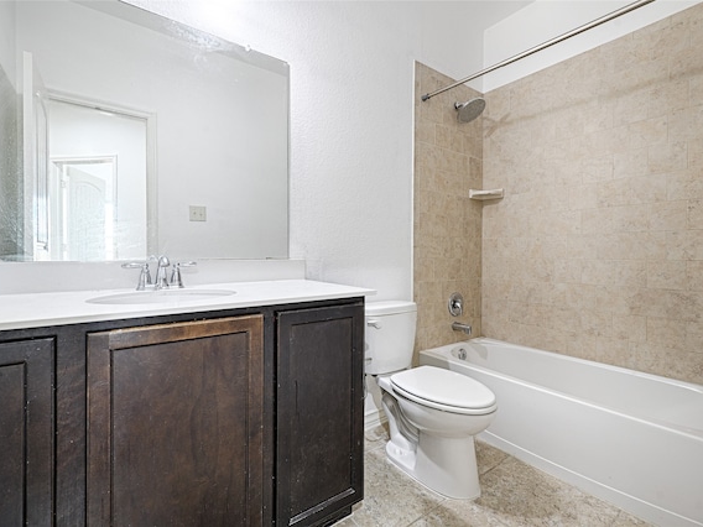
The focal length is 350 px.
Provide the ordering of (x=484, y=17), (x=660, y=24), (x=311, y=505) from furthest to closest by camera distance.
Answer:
(x=484, y=17), (x=660, y=24), (x=311, y=505)

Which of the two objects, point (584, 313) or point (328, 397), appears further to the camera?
point (584, 313)

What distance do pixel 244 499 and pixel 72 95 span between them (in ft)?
4.85

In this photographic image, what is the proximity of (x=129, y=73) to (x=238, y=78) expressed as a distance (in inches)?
16.9

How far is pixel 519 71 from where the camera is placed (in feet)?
7.84

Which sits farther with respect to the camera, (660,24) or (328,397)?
(660,24)

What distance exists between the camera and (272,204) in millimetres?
1661

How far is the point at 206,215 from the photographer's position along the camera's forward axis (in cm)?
151

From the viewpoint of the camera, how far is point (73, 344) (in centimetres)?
83

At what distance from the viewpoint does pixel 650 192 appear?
73.3 inches

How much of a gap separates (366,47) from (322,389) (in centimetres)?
180

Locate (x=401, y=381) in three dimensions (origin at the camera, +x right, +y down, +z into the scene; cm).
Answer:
(23, 54, 162)

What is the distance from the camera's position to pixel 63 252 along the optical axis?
1223 millimetres

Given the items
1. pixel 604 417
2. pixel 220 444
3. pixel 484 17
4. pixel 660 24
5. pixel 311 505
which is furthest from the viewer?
pixel 484 17

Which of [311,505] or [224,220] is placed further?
[224,220]

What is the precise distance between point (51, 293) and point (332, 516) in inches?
49.0

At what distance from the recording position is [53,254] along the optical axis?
3.96 feet

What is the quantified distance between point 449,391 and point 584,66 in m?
2.05

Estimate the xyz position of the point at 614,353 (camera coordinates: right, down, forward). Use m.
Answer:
(1.48, 0.51, 2.00)

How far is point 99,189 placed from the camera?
50.7 inches

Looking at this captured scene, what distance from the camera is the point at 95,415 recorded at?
0.85m

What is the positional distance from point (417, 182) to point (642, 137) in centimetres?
119

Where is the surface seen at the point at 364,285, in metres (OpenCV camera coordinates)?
(0.07, 0.12, 2.00)
